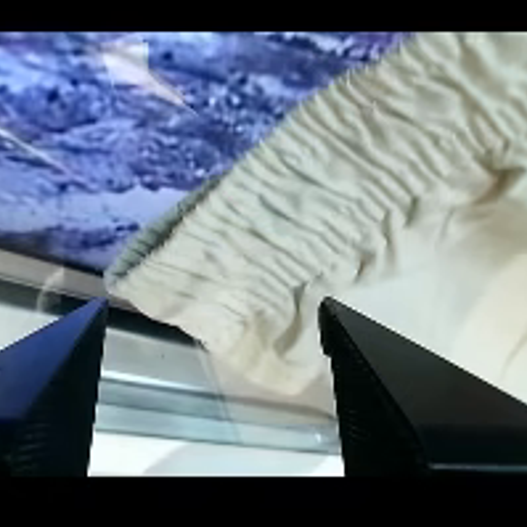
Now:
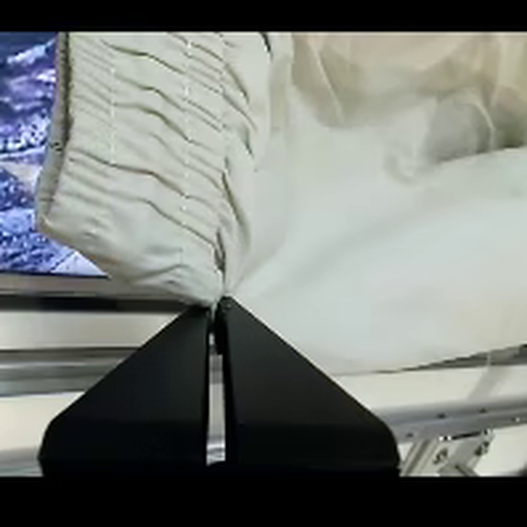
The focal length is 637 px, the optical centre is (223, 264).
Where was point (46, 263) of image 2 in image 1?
[92, 250]
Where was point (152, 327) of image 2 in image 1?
[215, 366]
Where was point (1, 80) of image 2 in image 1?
out of view
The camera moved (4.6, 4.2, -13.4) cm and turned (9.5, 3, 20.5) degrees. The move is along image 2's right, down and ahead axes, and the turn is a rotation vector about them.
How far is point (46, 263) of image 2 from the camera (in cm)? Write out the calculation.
In image 1: (92, 250)
Lens distortion: small
Without the rotation = (92, 250) rotated by (-9.5, -3, -20.5) degrees = (78, 409)
Shift in y = 409 - 263 = 146 px
Pixels from centre = 409 - 264 = 145 px
Depth = (focal length * move down - pixels from centre * move ahead) / shift = (637 * 4.2 - 145 * (-13.4)) / 146 = (2675.4 - (-1943)) / 146 = 4618.4 / 146 = 31.6 cm
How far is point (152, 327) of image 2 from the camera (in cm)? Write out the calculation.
In image 1: (215, 366)
Lens distortion: small
Without the rotation = (215, 366) rotated by (-9.5, -3, -20.5) degrees = (238, 478)
Shift in y = 478 - 327 = 151 px
Pixels from centre = 478 - 264 = 214 px
Depth = (focal length * move down - pixels from centre * move ahead) / shift = (637 * 4.2 - 214 * (-13.4)) / 151 = (2675.4 - (-2867.6)) / 151 = 5543 / 151 = 36.7 cm
